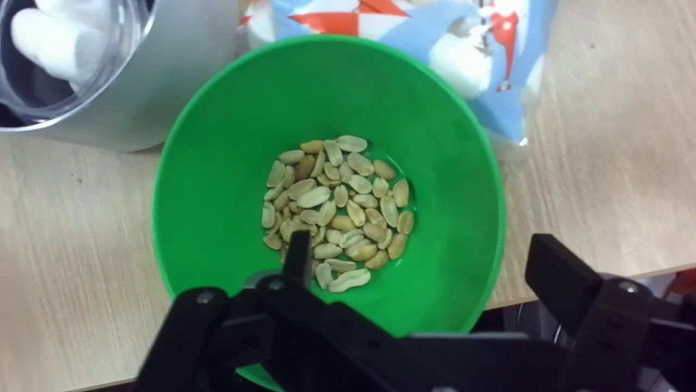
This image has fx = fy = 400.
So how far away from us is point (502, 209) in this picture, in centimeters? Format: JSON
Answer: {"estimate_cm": 15.8}
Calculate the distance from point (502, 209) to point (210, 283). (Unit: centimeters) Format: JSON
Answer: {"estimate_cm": 14.3}
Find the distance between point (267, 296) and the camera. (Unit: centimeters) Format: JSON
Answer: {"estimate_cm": 11.0}
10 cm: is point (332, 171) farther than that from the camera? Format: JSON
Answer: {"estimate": true}
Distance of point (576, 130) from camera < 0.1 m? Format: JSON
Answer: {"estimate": false}
